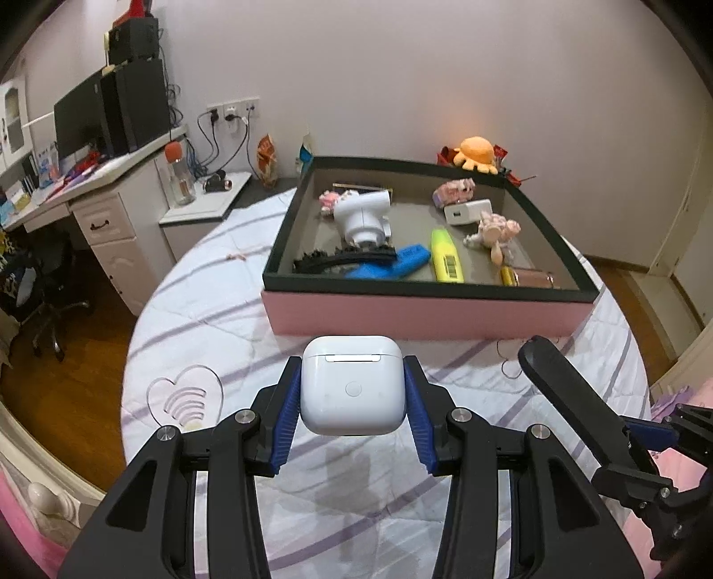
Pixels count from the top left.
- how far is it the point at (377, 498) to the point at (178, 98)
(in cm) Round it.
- 143 cm
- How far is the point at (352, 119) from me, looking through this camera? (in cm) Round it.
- 96 cm
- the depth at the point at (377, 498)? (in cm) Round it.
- 12 cm
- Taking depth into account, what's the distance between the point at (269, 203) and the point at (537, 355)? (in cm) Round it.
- 34 cm
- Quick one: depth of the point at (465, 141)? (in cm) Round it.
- 90 cm
